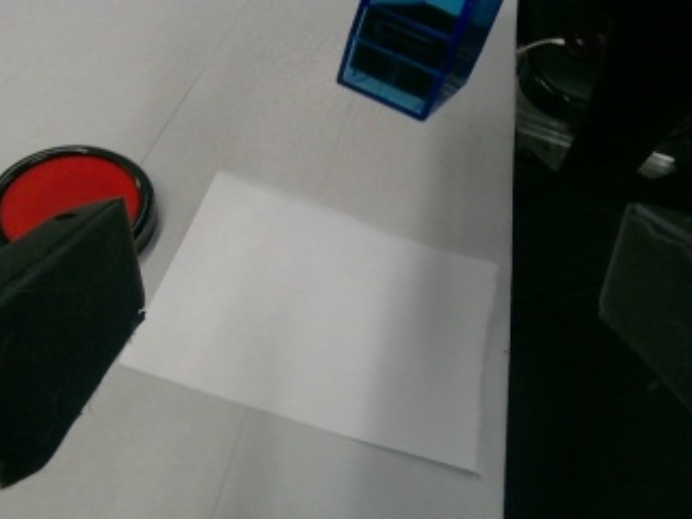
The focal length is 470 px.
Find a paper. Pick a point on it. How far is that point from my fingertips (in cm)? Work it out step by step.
Where the fingertips would meet: pixel (360, 239), depth ≈ 10.8 cm
Paper: pixel (318, 318), depth ≈ 21.2 cm
Forward = object depth − fingertip depth = 21.2 − 10.8 = 10.4 cm
Right of the fingertips ≈ -1.4 cm
Down from the fingertips ≈ 3.1 cm
Straight-line distance = √(forward² + right² + down²) = √(10.4² + (-1.4)² + 3.1²) = 10.9 cm
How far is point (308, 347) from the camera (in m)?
0.204
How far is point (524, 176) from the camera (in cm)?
36.0
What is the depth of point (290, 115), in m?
0.277
